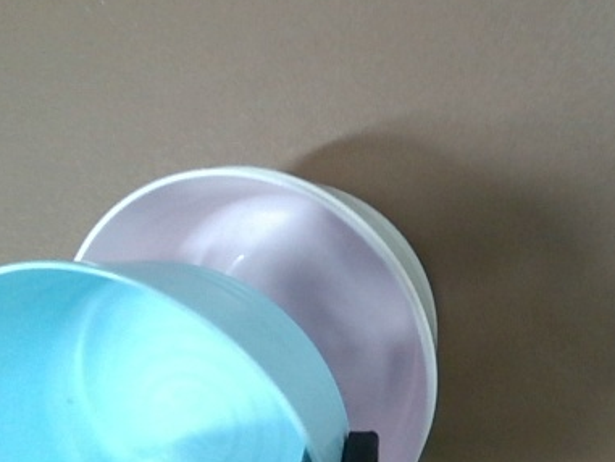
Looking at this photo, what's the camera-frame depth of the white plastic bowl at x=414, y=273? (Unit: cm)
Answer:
about 20.3 cm
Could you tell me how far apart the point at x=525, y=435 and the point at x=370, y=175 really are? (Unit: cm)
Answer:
about 10.4 cm
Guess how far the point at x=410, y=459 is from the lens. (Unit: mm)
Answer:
about 191 mm
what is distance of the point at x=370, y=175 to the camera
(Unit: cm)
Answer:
about 21.5 cm
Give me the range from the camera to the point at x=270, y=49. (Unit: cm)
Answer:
about 22.4 cm
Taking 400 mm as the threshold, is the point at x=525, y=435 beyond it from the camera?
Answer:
no
